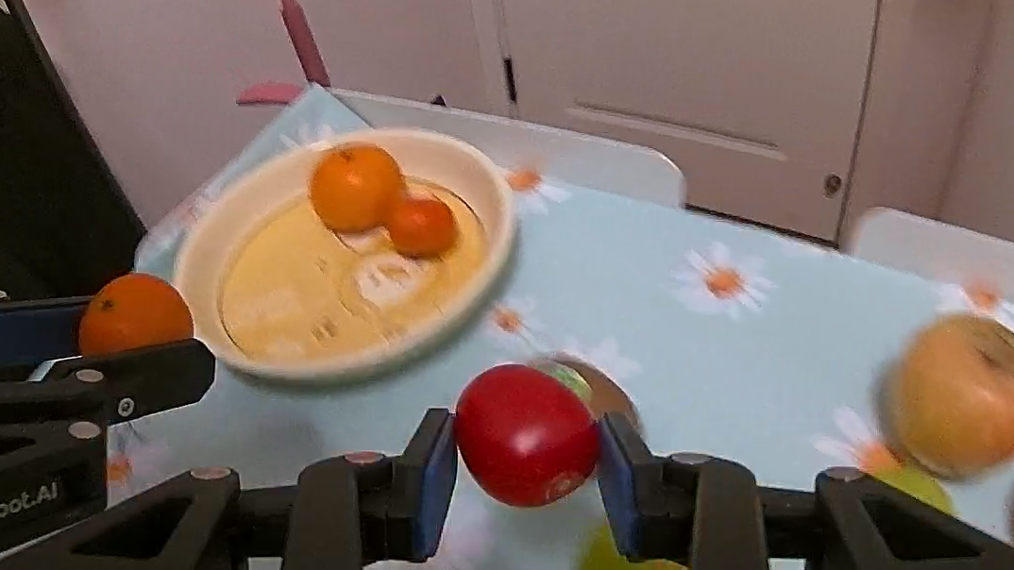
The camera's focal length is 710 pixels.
I'd like the distance from the camera to the red tomato. Report lengths in cm. 13.0 cm
What's the minimum gripper opening that fits around the red tomato? Report lengths in cm. 2.6 cm
